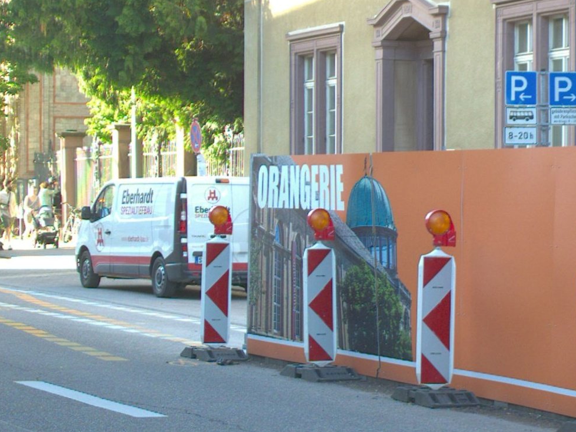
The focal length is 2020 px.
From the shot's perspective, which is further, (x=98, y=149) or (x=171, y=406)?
(x=98, y=149)

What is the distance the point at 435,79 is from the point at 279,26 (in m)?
6.23

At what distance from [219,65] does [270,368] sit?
86.1 ft

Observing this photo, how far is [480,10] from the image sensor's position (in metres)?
32.5

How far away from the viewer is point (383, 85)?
36.1m

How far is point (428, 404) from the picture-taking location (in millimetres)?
15618

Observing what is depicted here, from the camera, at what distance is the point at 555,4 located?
30142 mm

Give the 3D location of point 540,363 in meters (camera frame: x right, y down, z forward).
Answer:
(1.93, 1.12, 15.32)

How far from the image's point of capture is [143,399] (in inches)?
608

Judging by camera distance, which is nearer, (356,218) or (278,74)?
(356,218)

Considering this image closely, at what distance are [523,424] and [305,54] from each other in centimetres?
2604

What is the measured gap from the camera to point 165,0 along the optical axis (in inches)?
1671

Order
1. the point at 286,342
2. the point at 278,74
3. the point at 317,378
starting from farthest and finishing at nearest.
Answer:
the point at 278,74, the point at 286,342, the point at 317,378

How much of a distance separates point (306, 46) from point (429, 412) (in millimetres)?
25003

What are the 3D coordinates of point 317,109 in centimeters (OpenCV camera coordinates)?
(57, -206, 3939)

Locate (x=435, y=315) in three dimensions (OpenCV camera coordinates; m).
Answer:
(1.16, 0.78, 15.91)

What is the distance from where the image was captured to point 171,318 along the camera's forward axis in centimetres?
2662

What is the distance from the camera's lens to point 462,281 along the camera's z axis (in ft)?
52.3

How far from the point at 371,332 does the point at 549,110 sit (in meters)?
7.38

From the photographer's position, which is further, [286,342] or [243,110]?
[243,110]

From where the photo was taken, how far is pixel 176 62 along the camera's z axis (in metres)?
44.5

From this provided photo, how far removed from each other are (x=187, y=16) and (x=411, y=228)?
25.6 metres

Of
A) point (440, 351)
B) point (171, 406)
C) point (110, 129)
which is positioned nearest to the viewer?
point (171, 406)
